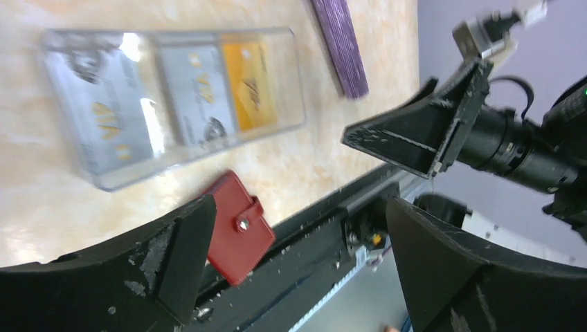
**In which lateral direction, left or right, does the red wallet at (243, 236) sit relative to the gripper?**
Left.

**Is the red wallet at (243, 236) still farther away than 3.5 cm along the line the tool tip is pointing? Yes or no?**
Yes.

